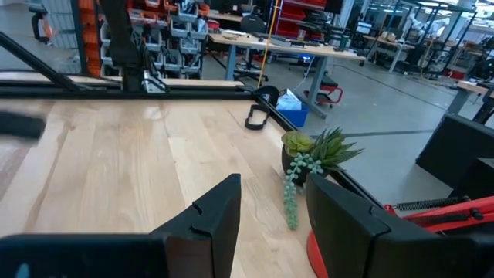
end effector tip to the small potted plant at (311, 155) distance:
34 cm
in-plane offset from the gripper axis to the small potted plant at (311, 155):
right by 10 cm; down by 12 cm
